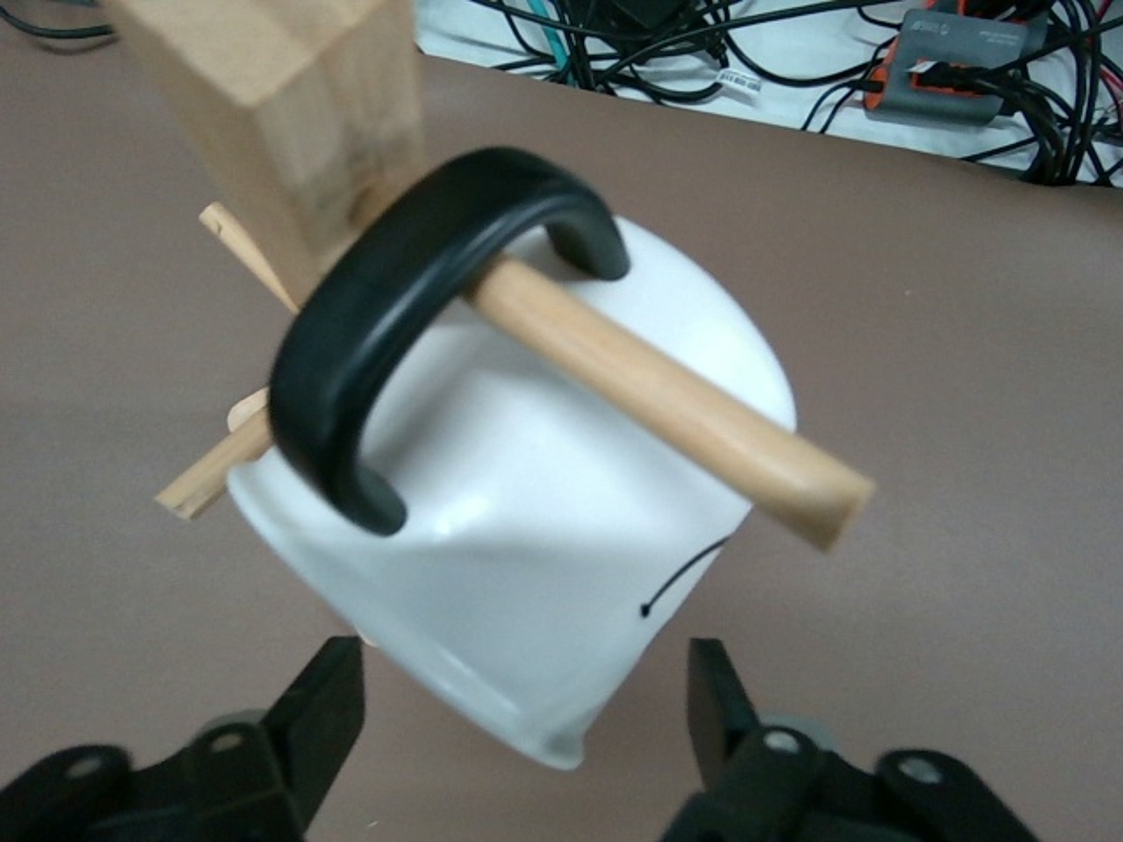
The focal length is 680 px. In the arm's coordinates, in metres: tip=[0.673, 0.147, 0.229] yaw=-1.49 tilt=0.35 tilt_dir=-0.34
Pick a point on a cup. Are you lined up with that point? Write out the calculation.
Cup: at (529, 546)
Going straight down, the gripper lands at: (524, 685)
Offset right in the picture ≈ -0.004 m
Offset up in the picture ≈ 0.029 m
Picture right, in the arm's axes = (cos(yaw), sin(yaw)) = (cos(-1.49), sin(-1.49)) = (0.081, -0.997)
Picture up, in the arm's axes = (-sin(yaw), cos(yaw)) = (0.997, 0.081)
Move = offset right × picture right + offset up × picture up = -0.004 × (0.081, -0.997) + 0.029 × (0.997, 0.081) = (0.029, 0.006) m
Goal = tip + move = (0.673, 0.147) + (0.029, 0.006) = (0.702, 0.153) m
Length of the move = √(0.029² + 0.006²) = 0.030 m
Lined up (within 0.02 m)? 0.030 ≥ 0.02, so no
